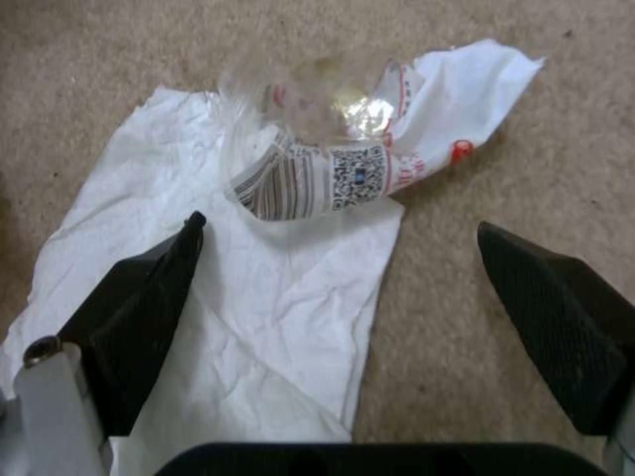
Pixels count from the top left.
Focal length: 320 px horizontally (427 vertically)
depth of the crumpled printed wrapper at [344, 173]
[millimeters]
Don't guess: give none if it isn't shown. Depth: 118 mm.
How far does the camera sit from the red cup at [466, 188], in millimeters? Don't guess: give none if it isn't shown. none
Depth reading at pixel [424, 412], in millimeters? It's about 120 mm away.
the depth at the white tissue at [264, 318], in millimeters? Don't guess: give none if it isn't shown. Roughly 124 mm from the viewpoint.
